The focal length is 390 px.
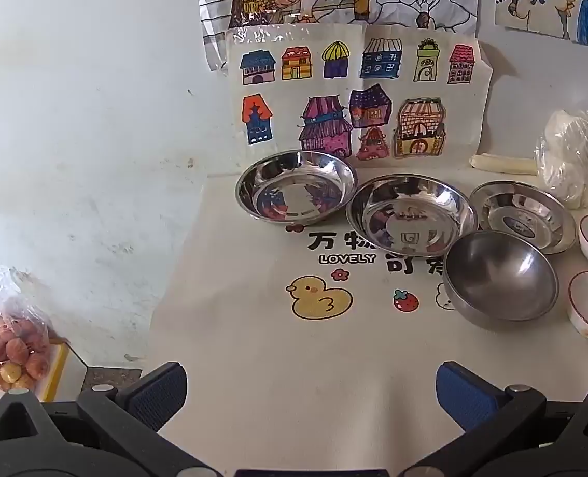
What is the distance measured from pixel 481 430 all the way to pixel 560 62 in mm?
619

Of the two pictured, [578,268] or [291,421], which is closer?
[291,421]

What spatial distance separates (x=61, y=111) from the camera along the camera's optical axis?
1.773 feet

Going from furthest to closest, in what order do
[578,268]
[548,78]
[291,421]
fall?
[548,78] → [578,268] → [291,421]

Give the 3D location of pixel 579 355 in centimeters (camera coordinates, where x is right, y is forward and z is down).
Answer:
(30.1, 31.3, 11.7)

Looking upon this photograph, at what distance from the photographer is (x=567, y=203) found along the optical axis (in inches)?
18.87

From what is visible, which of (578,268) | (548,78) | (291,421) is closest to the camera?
(291,421)

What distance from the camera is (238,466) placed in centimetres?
28.2

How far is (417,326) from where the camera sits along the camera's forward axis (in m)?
0.37

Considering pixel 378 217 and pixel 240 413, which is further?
pixel 378 217

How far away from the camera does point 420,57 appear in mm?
482

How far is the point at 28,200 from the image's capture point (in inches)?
25.98

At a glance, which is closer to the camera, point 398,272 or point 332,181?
point 398,272

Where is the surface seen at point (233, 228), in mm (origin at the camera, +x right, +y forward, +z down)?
(-82, 520, -14)

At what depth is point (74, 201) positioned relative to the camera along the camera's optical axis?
665 millimetres

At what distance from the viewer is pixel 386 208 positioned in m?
0.51

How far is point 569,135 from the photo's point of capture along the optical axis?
0.43 m

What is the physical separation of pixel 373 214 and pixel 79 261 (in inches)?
25.64

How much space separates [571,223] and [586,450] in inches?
19.92

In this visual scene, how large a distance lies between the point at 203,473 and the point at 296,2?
523 millimetres

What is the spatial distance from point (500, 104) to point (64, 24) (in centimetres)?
67.3

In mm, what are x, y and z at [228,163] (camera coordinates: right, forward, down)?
(-105, 612, -121)

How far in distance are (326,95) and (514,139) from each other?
0.31 metres
